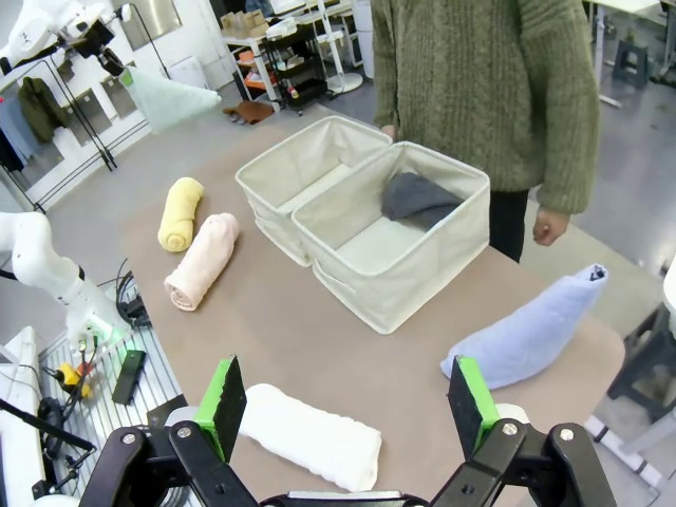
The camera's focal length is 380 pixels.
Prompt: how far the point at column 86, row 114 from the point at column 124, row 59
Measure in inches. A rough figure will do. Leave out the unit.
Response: 29

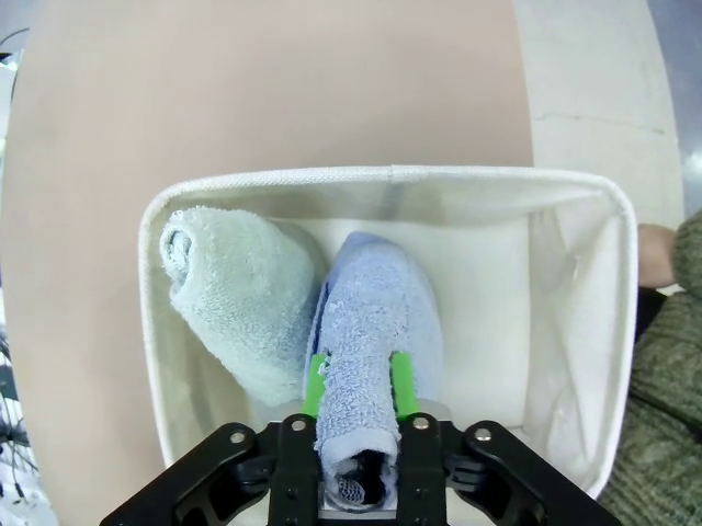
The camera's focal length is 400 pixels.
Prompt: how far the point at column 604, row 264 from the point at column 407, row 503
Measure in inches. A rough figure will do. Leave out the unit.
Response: 8

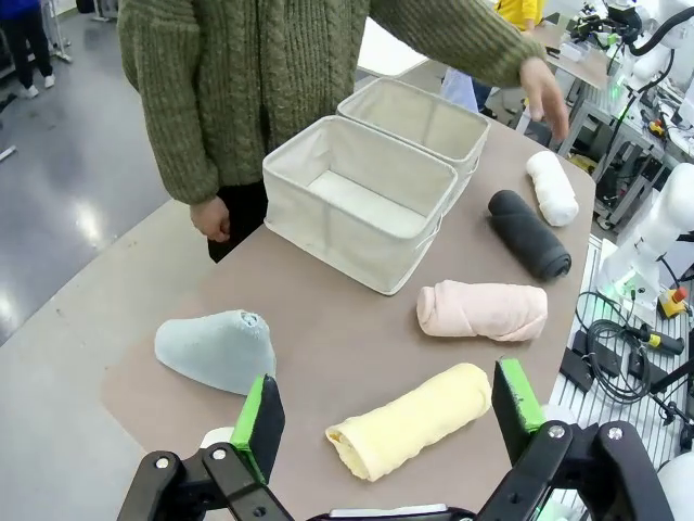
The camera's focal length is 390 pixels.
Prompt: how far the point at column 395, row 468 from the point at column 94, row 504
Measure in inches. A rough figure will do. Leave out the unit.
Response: 50

